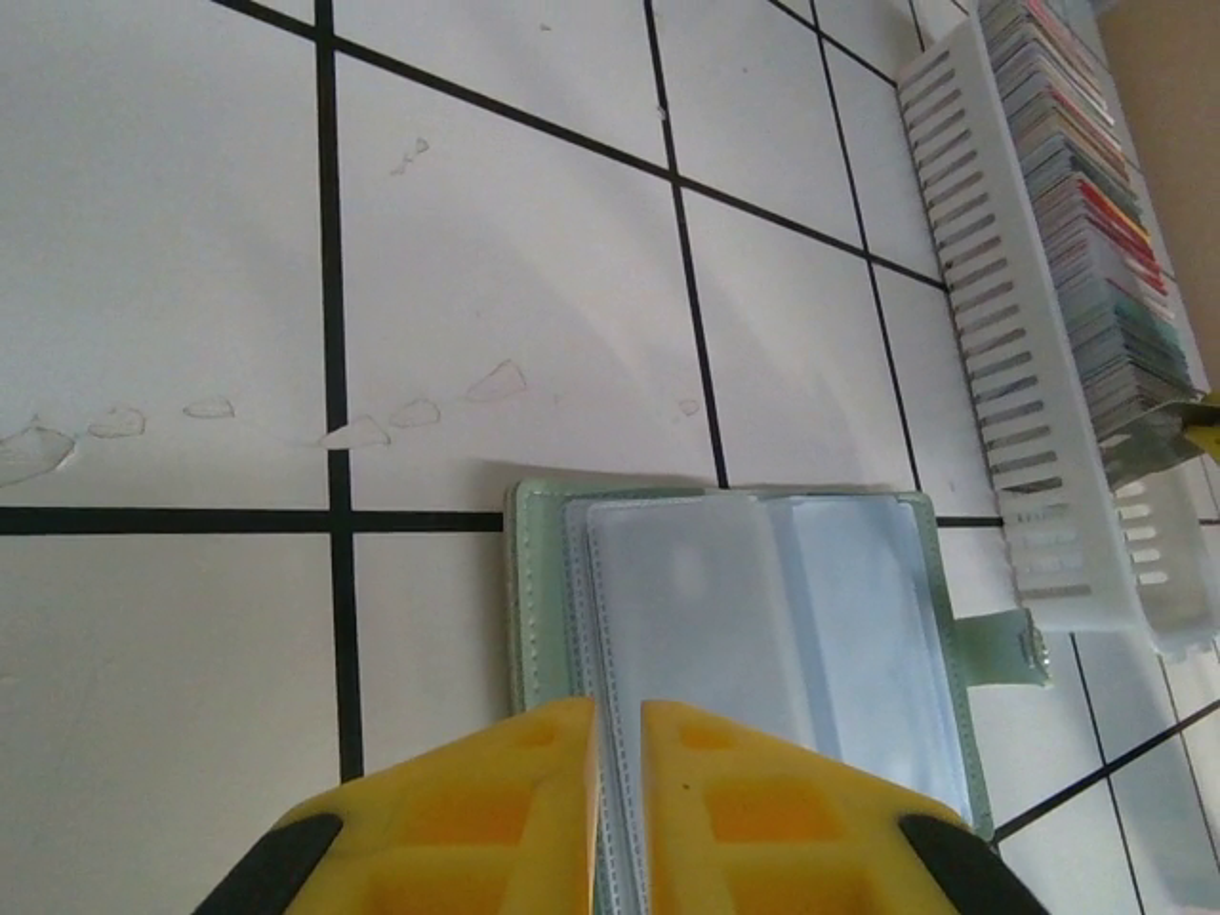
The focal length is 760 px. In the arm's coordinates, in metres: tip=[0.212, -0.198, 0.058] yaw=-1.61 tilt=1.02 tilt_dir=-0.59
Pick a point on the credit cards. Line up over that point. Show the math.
Credit cards: pixel (1097, 172)
Spot straight below the gripper: (429, 737)
Error right in the picture ≈ 0.239 m
Error up in the picture ≈ 0.212 m
Picture right, in the arm's axes = (cos(yaw), sin(yaw)) = (cos(-1.61), sin(-1.61)) = (-0.039, -0.999)
Picture up, in the arm's axes = (-sin(yaw), cos(yaw)) = (0.999, -0.039)
Move = error right × picture right + error up × picture up = 0.239 × (-0.039, -0.999) + 0.212 × (0.999, -0.039) = (0.202, -0.247) m
Target = tip + move = (0.212, -0.198) + (0.202, -0.247) = (0.414, -0.445) m
Distance to move = √(0.202² + (-0.247)²) = 0.319 m
Lined up before the move (within 0.02 m)? 0.319 ≥ 0.02, so no
